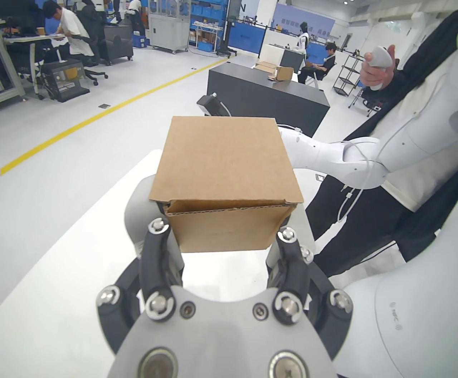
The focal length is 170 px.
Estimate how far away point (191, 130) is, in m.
0.117
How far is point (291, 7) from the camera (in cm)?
512.1
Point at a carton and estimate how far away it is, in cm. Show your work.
Location: (225, 187)
Endpoints: (152, 184), (298, 185)
Size in pixels = √((298 − 152)² + (185 − 184)²) = 146 px
True size ≈ 8.1 cm
Distance from the camera = focal length × true size ÷ size in pixels = 170 × 8.1 ÷ 146 = 9.4 cm
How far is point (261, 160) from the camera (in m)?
0.103
